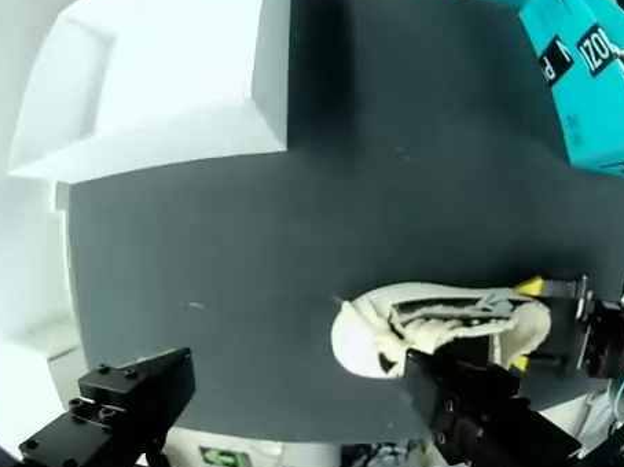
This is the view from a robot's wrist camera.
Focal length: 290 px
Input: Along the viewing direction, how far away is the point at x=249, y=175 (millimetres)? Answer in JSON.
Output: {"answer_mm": 336}
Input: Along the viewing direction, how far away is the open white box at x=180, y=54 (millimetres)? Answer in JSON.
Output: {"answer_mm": 346}
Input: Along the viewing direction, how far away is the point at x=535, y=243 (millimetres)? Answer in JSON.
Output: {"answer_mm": 298}
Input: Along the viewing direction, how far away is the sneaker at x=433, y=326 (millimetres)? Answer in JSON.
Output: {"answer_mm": 234}
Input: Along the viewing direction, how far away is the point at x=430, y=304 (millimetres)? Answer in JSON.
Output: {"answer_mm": 272}
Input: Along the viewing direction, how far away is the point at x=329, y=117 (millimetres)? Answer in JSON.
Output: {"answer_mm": 327}
